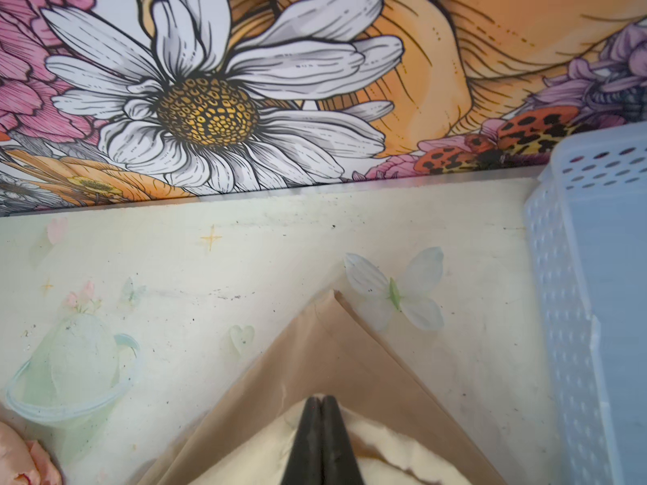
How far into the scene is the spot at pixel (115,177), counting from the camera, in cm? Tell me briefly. Looks like 37.8 centimetres.
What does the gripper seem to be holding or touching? It is over the cream material at the bottom and seems to be at or touching it, though a firm grip isn't clear.
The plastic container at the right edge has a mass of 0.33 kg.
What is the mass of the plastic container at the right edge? 0.33 kg
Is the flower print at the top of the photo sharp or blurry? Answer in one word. Sharp
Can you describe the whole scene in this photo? A pale surface printed with a butterfly, a heart and other soft designs has brown and cream material lying on it, with a dark gripper over it at the bottom. A light blue plastic basket with holes in its side stands at the right. Across the top is a colorful print of large flowers, including a white daisy with a yellow center.
